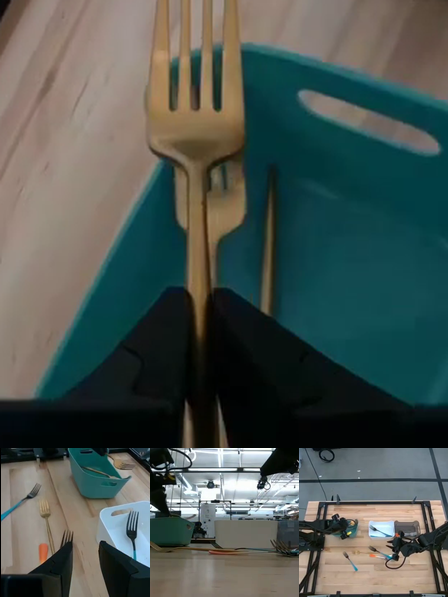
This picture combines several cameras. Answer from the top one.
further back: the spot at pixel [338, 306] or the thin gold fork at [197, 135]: the spot at pixel [338, 306]
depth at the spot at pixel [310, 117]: 173mm
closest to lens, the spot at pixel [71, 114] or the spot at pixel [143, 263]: the spot at pixel [143, 263]
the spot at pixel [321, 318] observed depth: 201mm
